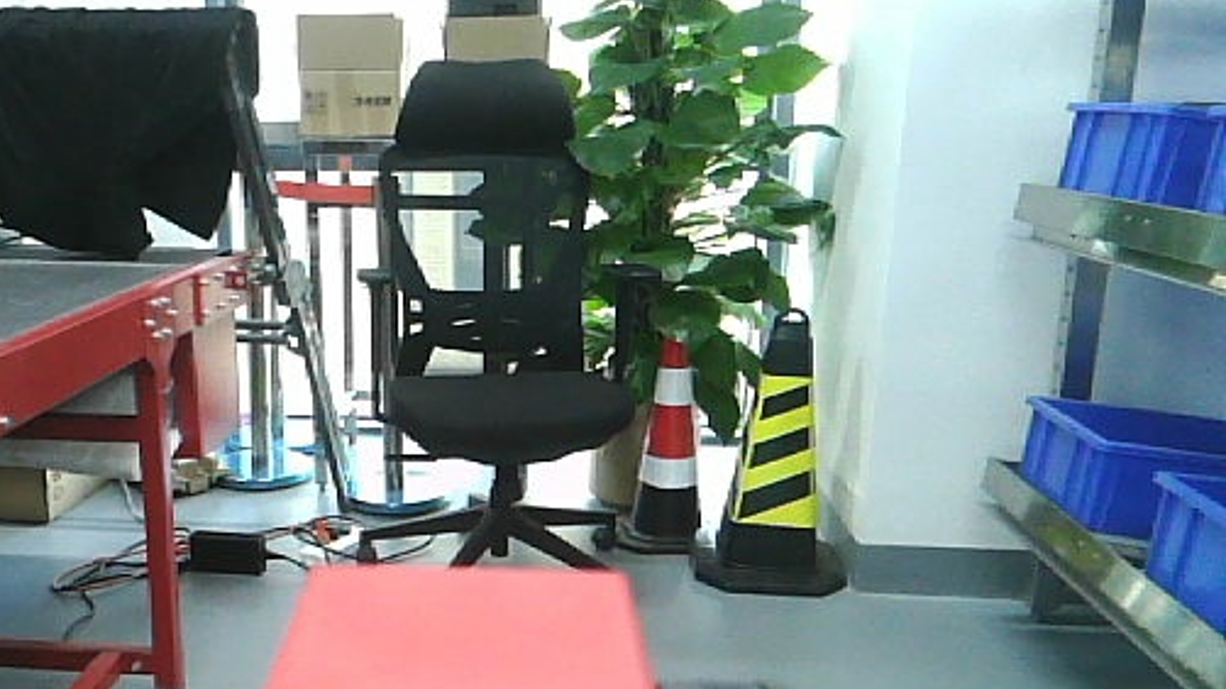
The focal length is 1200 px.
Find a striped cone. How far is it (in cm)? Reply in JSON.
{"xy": [665, 521], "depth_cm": 293.6}
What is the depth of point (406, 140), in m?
2.752
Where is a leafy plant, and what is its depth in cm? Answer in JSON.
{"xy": [680, 142], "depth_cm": 276.8}
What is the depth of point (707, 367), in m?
2.923
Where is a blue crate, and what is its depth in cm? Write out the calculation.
Location: (1185, 563)
Edge pixels: (1185, 475), (1185, 604)
Size in pixels = 604 - 475 = 129 px
Actual size ≈ 18.2 cm
Distance = focal length · actual size / size in pixels = 1200 · 18.2 / 129 = 169.3 cm
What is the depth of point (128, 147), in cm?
214.9
